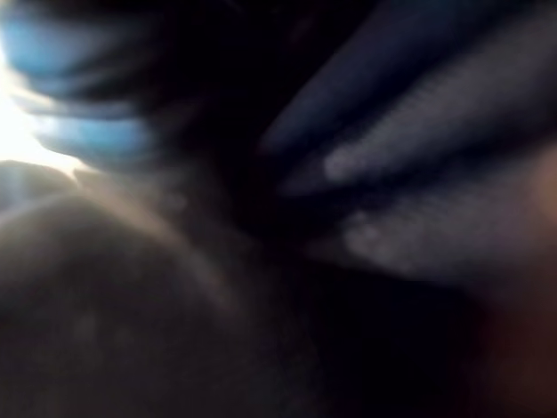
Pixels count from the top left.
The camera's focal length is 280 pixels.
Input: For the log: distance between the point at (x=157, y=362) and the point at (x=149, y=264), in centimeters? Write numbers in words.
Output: two centimetres
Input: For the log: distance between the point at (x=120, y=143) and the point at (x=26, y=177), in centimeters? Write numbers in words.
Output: three centimetres
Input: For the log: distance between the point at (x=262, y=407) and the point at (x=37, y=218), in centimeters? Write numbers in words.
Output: seven centimetres
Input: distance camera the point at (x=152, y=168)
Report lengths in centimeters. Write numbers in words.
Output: six centimetres
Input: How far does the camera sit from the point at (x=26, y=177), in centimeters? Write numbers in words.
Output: six centimetres
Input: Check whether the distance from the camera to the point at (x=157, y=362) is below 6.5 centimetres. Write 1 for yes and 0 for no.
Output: 1
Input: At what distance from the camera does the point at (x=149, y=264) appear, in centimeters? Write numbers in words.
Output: six centimetres
